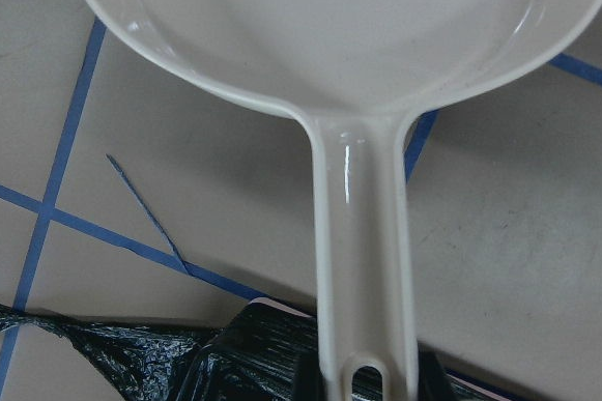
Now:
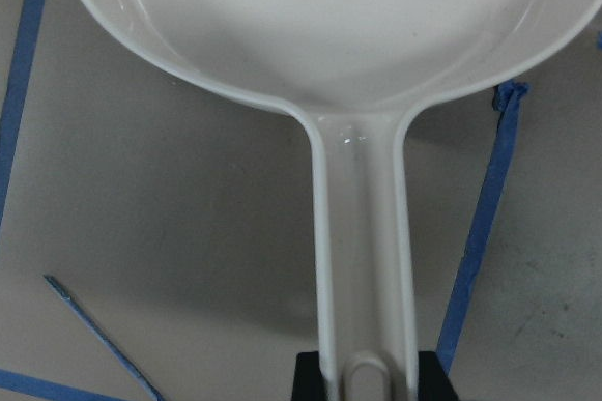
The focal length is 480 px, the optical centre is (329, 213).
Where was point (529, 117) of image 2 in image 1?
hidden
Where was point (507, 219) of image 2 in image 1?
[427, 159]
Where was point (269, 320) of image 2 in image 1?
[254, 207]
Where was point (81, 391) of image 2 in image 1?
[123, 236]
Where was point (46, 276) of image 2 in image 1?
[107, 155]
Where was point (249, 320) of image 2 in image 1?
[240, 205]
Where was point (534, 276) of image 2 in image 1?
[440, 202]
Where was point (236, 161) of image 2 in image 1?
hidden
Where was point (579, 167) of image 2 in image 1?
[484, 129]
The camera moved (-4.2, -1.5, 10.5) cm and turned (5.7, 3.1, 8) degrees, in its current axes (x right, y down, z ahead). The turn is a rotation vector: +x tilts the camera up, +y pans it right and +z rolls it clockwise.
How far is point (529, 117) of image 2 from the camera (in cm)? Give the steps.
Match in image 1: hidden, so can't triangulate
Estimated depth: about 23.6 cm
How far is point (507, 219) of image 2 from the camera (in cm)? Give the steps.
Match in image 1: (427, 159)
Lens distortion: small
With the camera's turn undone = (427, 159) rotated by (-5.7, -3.1, -8) degrees = (395, 196)
Disparity in x = 395 - 507 = -112 px
Pixels from centre = 395 - 329 = 66 px
Depth = (focal length * move right - pixels from centre * move ahead) / disparity = (480 * (-4.2) - 66 * 10.5) / (-112) = (-2016 - 693) / (-112) = -2709 / (-112) = 24.2 cm
